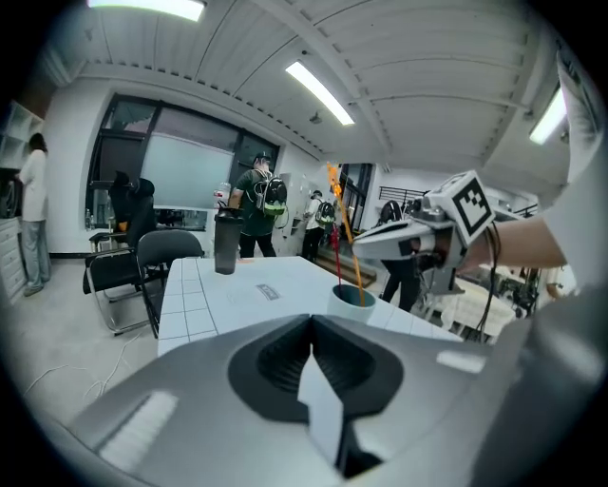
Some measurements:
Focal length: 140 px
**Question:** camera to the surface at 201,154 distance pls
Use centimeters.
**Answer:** 205 centimeters

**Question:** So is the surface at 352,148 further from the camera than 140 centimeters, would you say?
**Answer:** yes

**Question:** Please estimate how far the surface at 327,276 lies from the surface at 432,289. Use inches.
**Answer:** 19 inches

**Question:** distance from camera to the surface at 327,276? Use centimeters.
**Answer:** 63 centimeters

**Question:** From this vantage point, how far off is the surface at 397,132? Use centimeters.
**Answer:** 197 centimeters

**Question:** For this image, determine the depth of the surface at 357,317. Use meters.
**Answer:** 0.20 meters

